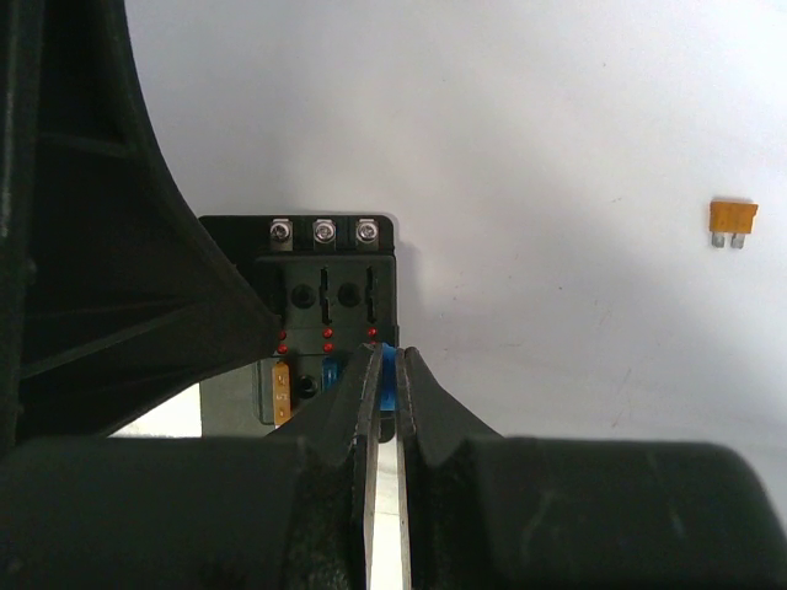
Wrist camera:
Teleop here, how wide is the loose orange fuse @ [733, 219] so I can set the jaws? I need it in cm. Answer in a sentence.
The loose orange fuse @ [733, 219] measures 1.8 cm across.
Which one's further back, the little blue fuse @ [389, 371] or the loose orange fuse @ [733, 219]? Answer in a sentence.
As for the little blue fuse @ [389, 371] and the loose orange fuse @ [733, 219], the farther away is the loose orange fuse.
